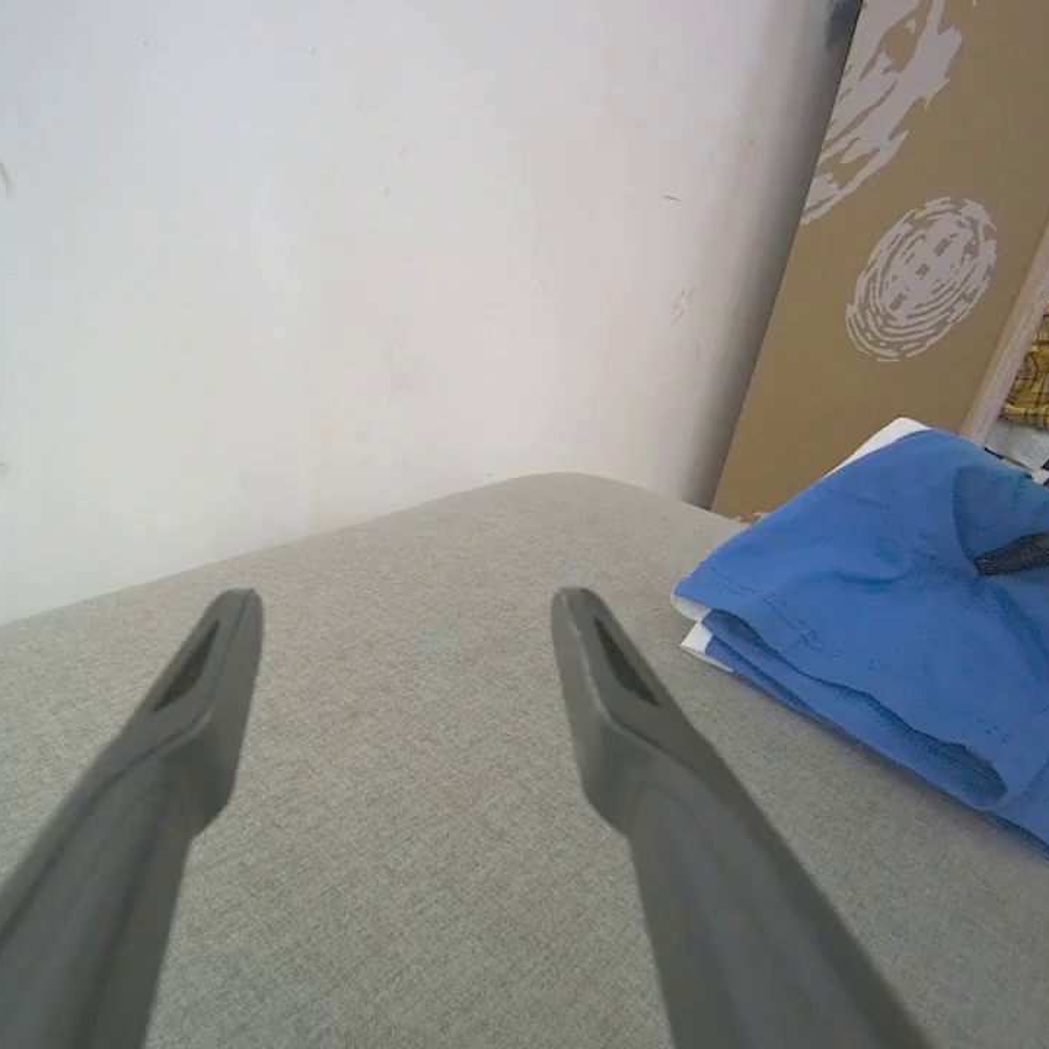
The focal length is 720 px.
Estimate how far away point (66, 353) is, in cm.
41.8
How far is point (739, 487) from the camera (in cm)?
98.0
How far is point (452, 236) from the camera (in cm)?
58.8
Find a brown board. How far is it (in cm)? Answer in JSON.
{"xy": [933, 235], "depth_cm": 75.7}
